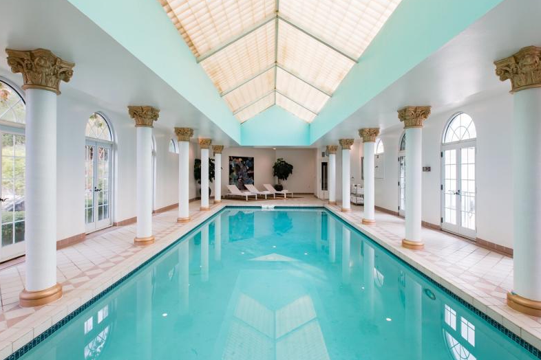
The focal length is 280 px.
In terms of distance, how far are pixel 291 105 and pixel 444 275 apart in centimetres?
1097

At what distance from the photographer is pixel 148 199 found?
638 centimetres

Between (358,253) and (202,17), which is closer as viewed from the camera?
(202,17)

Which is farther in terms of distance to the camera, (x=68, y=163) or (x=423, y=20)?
(x=68, y=163)

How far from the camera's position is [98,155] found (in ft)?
25.1

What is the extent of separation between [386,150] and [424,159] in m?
2.94

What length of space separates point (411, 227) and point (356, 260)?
1.44 m

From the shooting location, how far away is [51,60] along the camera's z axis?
3354mm

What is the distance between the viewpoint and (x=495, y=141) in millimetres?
6461

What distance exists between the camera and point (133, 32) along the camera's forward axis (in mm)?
3445

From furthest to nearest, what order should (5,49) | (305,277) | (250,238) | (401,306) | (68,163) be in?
(250,238) > (68,163) > (305,277) > (401,306) > (5,49)

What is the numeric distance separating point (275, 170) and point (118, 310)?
15356 mm

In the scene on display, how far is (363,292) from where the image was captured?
456 cm

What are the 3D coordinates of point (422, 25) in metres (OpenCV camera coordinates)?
(2.01, -2.07, 3.82)

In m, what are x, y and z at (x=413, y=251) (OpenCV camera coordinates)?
(3.04, 1.54, 6.16)

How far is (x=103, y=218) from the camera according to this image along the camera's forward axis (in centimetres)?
804

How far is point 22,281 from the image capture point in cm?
406

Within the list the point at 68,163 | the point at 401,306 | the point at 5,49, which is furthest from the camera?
the point at 68,163

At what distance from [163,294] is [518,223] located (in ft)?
16.3

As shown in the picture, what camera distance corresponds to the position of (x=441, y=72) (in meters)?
4.22

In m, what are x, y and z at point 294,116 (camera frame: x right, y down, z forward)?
(1.23, -3.43, 15.07)

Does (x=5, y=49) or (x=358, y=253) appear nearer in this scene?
(x=5, y=49)

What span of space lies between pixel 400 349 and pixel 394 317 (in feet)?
2.43
